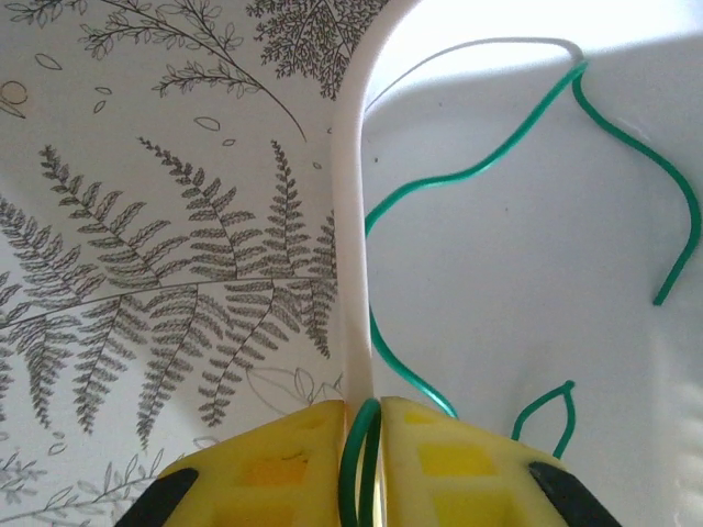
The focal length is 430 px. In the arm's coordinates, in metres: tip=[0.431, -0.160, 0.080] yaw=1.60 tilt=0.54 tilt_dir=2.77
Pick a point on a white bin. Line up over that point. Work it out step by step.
White bin: pixel (354, 220)
Where the gripper would land: (363, 420)
Offset right in the picture ≈ -0.002 m
Offset up in the picture ≈ 0.043 m
Picture right, in the arm's axes = (cos(yaw), sin(yaw)) = (cos(1.60), sin(1.60)) = (-0.029, 1.000)
Picture up, in the arm's axes = (-sin(yaw), cos(yaw)) = (-1.000, -0.029)
Move = offset right × picture right + offset up × picture up = -0.002 × (-0.029, 1.000) + 0.043 × (-1.000, -0.029) = (-0.043, -0.003) m
Goal = tip + move = (0.431, -0.160) + (-0.043, -0.003) = (0.388, -0.163) m
Distance to move = √((-0.043)² + (-0.003)²) = 0.043 m
Lined up before moving (within 0.02 m)? 0.043 ≥ 0.02, so no
